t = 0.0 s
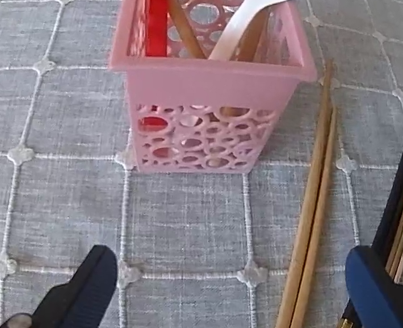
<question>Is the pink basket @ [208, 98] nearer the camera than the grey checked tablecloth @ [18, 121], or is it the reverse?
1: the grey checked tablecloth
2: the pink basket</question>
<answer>2</answer>
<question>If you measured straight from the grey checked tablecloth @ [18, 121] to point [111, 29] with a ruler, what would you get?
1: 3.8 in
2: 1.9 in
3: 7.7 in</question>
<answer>1</answer>
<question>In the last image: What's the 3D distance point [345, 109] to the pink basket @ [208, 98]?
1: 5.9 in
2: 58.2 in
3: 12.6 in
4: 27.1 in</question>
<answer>1</answer>
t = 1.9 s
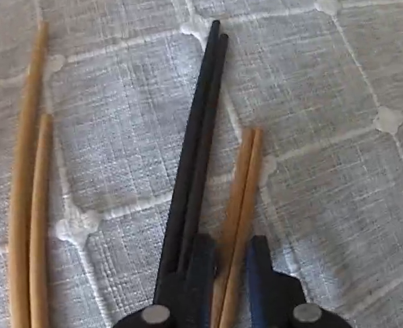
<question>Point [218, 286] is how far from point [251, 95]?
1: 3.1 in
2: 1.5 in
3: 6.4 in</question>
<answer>1</answer>
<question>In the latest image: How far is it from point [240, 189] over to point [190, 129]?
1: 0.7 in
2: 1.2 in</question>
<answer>2</answer>
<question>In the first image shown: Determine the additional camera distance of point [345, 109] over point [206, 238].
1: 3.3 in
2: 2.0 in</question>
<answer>2</answer>
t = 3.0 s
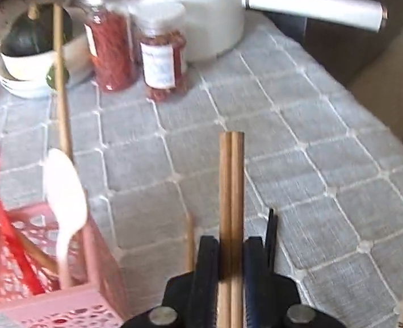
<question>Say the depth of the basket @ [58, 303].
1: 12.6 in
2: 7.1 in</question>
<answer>2</answer>
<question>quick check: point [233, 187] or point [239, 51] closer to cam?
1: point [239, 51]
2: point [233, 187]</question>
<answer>2</answer>
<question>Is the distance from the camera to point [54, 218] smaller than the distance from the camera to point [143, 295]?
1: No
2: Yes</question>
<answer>2</answer>
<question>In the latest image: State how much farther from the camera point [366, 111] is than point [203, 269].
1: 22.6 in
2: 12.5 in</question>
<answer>2</answer>
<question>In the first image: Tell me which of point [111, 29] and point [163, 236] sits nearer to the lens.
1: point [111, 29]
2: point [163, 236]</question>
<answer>2</answer>
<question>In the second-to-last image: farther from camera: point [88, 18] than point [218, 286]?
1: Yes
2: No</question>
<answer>1</answer>
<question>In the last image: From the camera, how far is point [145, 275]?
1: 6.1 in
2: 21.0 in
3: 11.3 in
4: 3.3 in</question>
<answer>3</answer>
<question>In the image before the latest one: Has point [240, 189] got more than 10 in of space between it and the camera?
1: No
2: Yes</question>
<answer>1</answer>
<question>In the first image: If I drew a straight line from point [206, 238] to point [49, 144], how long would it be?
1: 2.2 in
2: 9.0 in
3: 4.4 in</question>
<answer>3</answer>
